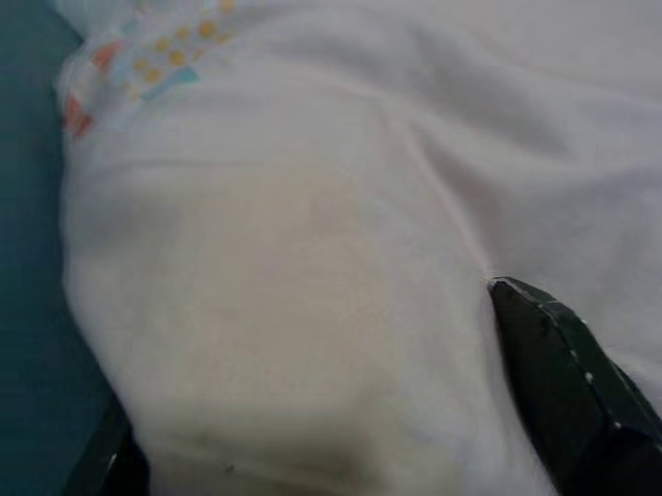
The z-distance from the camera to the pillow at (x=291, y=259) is 0.070m.
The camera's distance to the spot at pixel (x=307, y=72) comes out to 0.116m.
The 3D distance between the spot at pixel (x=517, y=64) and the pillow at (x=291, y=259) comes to 0.094m.
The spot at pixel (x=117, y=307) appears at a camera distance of 0.068m.
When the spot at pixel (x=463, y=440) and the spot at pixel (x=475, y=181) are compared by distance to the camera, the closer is the spot at pixel (x=463, y=440).
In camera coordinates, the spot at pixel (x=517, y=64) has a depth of 0.119m.
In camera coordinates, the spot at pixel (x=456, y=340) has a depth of 0.072m.
